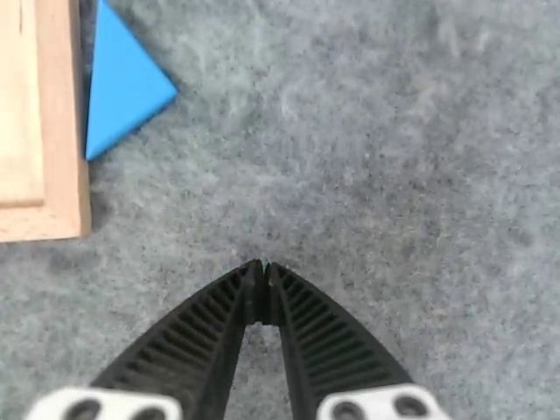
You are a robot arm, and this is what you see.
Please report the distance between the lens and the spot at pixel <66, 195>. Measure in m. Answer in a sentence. The distance between the lens and the spot at pixel <66, 195> is 0.123 m.
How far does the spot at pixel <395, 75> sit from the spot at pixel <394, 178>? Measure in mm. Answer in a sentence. The straight-line distance between the spot at pixel <394, 178> and the spot at pixel <395, 75> is 37 mm.
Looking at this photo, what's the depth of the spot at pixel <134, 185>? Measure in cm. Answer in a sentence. Looking through the camera, the spot at pixel <134, 185> is about 13.0 cm away.
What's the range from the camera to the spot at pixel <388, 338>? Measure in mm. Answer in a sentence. Along the camera's viewing axis, the spot at pixel <388, 338> is 144 mm out.
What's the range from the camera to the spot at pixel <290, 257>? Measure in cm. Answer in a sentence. From where the picture was taken, the spot at pixel <290, 257> is about 13.7 cm away.
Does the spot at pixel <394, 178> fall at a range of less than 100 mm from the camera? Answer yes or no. No
